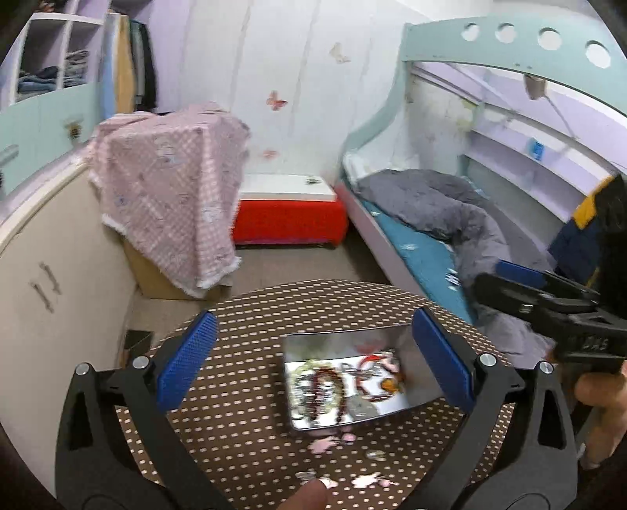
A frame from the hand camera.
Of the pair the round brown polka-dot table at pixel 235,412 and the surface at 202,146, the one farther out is the surface at 202,146.
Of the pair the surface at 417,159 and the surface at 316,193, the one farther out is the surface at 417,159.
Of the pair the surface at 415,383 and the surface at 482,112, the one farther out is the surface at 482,112.
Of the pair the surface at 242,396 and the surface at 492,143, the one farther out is the surface at 492,143.
